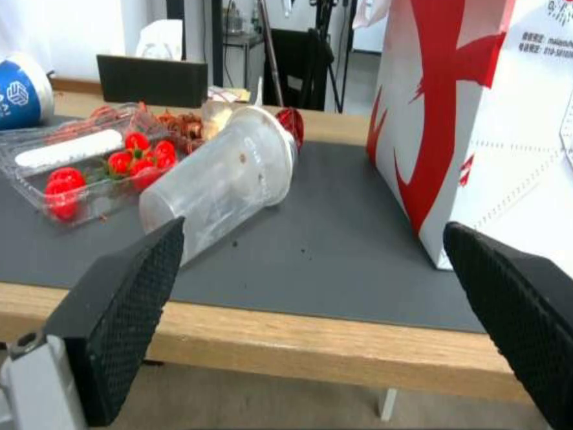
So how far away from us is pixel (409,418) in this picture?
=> Roughly 102.7 centimetres
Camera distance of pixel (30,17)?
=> Roughly 78.8 centimetres
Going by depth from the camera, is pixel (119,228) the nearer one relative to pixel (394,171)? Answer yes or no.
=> Yes
